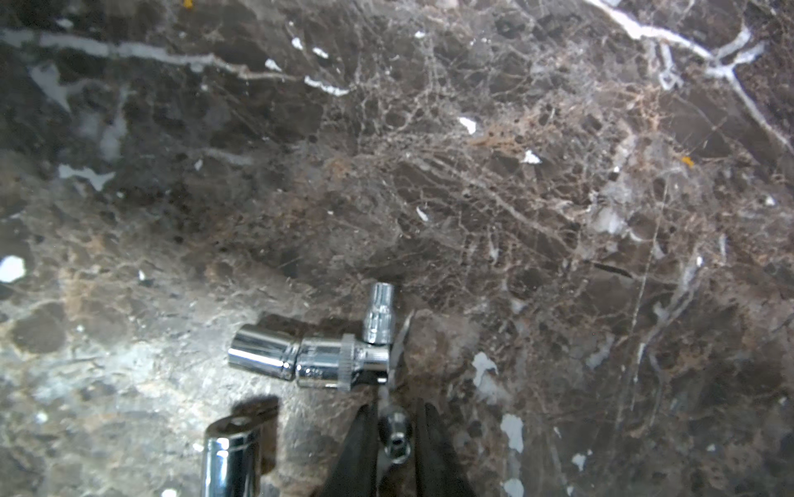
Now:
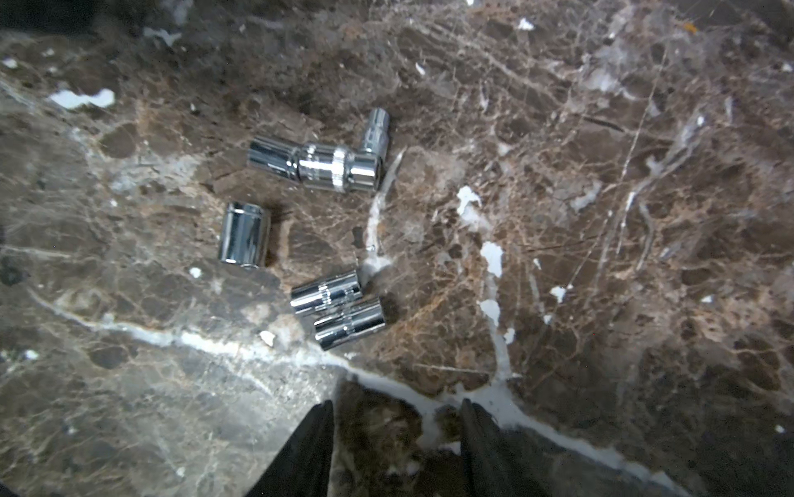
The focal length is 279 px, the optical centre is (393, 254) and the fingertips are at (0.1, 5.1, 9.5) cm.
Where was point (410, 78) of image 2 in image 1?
[411, 226]
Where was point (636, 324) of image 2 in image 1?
[652, 483]
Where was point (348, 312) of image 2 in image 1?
out of view
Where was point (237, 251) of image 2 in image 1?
[222, 493]
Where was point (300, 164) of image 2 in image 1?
[297, 364]
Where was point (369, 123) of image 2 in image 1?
[370, 294]
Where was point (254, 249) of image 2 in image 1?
[248, 483]
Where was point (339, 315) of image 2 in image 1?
out of view
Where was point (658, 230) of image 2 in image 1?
[667, 382]
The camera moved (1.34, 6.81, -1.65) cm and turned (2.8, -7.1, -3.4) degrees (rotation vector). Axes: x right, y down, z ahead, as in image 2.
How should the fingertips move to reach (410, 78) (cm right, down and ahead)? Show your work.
In image 1: (411, 226)
Lens distortion: small
Corrected for the turn = (411, 226) rotated by (-2.8, 7.1, 3.4) degrees = (447, 242)
Parallax in y = 242 − 78 = 164 px
Pixels from centre = 242 − 254 = -12 px
Depth = (focal length × move down − pixels from centre × move ahead) ÷ parallax = (279 × 6.81 − (-12) × (-1.65)) ÷ 164 = (1899.99 − 19.8) ÷ 164 = 1880.19 ÷ 164 = 11.5 cm
Right of the camera ≈ 0.7 cm
Down from the camera ≈ -6.8 cm
From the fingertips = (right, down, depth) − fingertips = (0.7, -6.8, 11.5) − (0.1, 5.1, 9.5) = (0.6, -11.9, 2.0) cm
Between the fingers? no
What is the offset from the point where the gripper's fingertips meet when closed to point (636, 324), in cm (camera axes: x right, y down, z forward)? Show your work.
In image 1: (652, 483)
Lens distortion: small
Corrected for the turn = (652, 483) rotated by (-2.8, 7.1, 3.4) degrees = (723, 561)
Parallax in y = 561 − 324 = 237 px
Pixels from centre = 561 − 254 = 307 px
Depth = (focal length × move down − pixels from centre × move ahead) ÷ parallax = (279 × 6.81 − 307 × (-1.65)) ÷ 237 = (1899.99 − (-506.55)) ÷ 237 = 2406.54 ÷ 237 = 10.2 cm
Right of the camera ≈ 8.9 cm
Down from the camera ≈ 2.4 cm
From the fingertips = (right, down, depth) − fingertips = (8.9, 2.4, 10.2) − (0.1, 5.1, 9.5) = (8.8, -2.7, 0.7) cm
Between the fingers? no
